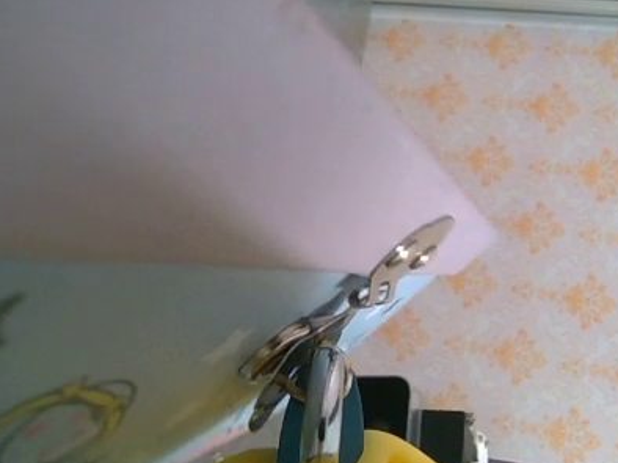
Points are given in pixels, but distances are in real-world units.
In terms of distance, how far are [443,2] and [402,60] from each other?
3.19 inches

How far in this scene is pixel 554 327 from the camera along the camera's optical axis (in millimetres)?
658

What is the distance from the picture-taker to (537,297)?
0.67m

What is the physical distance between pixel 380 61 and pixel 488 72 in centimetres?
13.1

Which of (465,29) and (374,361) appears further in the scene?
(465,29)

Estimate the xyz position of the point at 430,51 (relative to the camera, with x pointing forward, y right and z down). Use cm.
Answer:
(75.7, 14.8, -21.9)

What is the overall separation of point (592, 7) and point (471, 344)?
402 millimetres

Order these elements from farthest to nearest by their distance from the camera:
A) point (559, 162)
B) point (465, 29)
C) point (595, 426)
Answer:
point (465, 29), point (559, 162), point (595, 426)

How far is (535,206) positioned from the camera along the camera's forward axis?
0.69 meters

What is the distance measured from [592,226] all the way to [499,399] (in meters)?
0.21

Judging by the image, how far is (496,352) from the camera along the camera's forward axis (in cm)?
66.5

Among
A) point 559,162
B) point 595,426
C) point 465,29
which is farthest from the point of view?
point 465,29

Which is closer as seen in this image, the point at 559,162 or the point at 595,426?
the point at 595,426

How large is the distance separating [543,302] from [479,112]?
23.1 centimetres

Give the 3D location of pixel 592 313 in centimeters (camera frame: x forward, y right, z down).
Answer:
(65.2, 30.1, 8.7)

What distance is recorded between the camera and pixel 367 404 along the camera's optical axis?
23.2 centimetres

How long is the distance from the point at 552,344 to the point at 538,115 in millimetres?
260

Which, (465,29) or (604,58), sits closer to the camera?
(604,58)

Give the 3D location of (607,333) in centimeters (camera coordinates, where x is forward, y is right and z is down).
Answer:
(64.4, 31.4, 10.7)

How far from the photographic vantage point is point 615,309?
2.125 ft

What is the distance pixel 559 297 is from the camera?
66.3 cm

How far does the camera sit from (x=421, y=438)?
0.23 m

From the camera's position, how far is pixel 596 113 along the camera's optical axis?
0.70m
